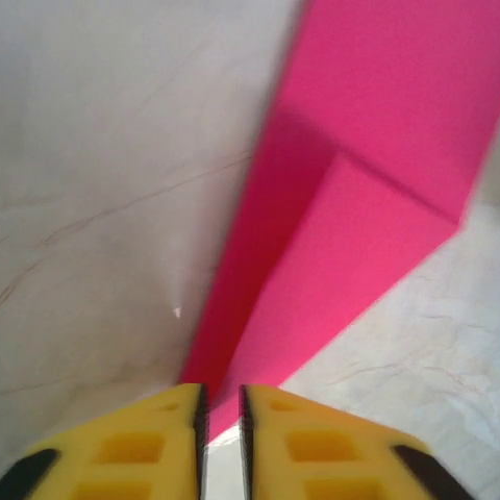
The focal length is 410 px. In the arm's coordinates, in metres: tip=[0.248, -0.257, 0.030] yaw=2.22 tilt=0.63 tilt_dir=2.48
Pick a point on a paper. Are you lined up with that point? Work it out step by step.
Paper: at (382, 156)
Where the gripper would land, going straight down: (192, 377)
Offset right in the picture: about 0.066 m
Offset up in the picture: about 0.052 m
Picture right, in the arm's axes = (cos(yaw), sin(yaw)) = (cos(2.22), sin(2.22)) = (-0.605, 0.797)
Picture up, in the arm's axes = (-sin(yaw), cos(yaw)) = (-0.797, -0.605)
Move = offset right * picture right + offset up * picture up = 0.066 * (-0.605, 0.797) + 0.052 * (-0.797, -0.605) = (-0.081, 0.021) m
New position = tip + move = (0.248, -0.257) + (-0.081, 0.021) = (0.167, -0.236) m
Length of the move = sqrt((-0.081)^2 + 0.021^2) = 0.084 m
Lined up (within 0.02 m)? 0.084 >= 0.02, so no
